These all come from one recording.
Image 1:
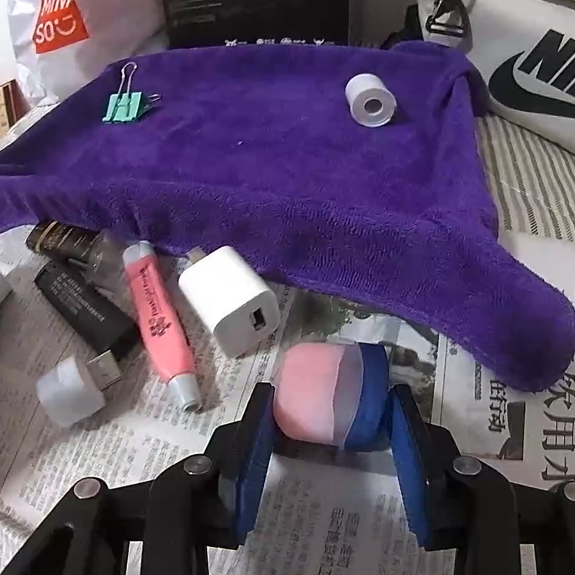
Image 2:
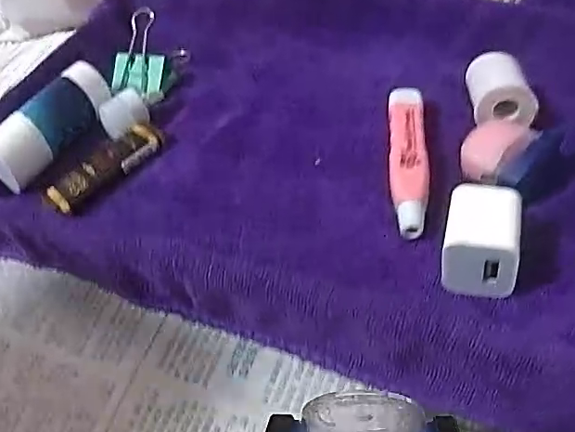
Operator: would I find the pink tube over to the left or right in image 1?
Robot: left
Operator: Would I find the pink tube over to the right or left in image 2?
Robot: right
